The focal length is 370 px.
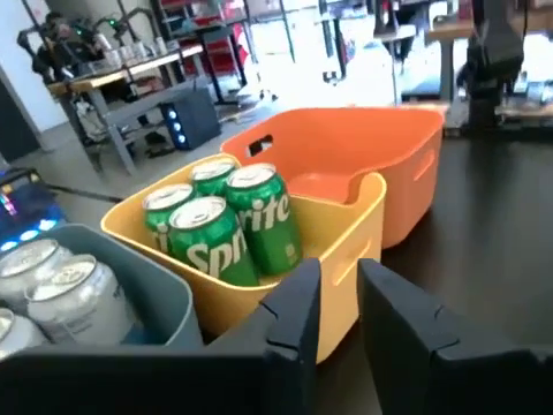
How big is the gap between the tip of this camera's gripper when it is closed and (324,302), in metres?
0.199

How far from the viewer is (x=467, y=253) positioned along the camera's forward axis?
1.243 ft

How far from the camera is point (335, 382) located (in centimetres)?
30.1

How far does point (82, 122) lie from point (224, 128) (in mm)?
1365

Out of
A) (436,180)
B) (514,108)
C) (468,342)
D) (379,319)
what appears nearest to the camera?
(468,342)

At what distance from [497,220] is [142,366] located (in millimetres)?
456

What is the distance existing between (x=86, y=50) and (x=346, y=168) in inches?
137.95

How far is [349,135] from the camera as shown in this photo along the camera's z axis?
0.578 meters

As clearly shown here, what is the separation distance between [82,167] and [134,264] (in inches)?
125.60

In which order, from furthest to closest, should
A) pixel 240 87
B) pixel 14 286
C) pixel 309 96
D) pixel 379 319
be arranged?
pixel 240 87
pixel 309 96
pixel 14 286
pixel 379 319

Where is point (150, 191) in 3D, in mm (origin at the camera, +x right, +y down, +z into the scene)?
(-149, -18, 456)

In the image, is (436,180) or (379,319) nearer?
(379,319)

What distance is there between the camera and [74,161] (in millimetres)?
3355

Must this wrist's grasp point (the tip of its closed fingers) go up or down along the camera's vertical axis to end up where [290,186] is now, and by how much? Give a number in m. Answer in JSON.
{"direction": "up", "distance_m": 0.055}

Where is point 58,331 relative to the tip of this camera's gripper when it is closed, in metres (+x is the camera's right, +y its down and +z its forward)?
(-0.188, 0.077, 0.194)

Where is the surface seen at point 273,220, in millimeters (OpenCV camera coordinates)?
(-2, 14, 407)

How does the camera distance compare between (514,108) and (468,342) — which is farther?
(514,108)

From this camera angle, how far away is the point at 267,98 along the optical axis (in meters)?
3.649

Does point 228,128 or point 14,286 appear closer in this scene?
point 14,286

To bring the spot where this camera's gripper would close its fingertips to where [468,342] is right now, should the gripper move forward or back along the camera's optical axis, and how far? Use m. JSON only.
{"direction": "back", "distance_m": 0.050}

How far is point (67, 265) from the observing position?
1.059 ft

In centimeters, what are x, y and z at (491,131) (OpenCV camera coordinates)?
(35.2, -12.4, 58.4)

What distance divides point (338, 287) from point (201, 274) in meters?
0.112

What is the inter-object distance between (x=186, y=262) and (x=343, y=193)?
28.3cm

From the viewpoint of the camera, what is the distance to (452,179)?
498mm

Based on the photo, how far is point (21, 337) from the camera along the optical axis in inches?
10.75

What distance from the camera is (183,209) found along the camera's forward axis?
1.257 feet
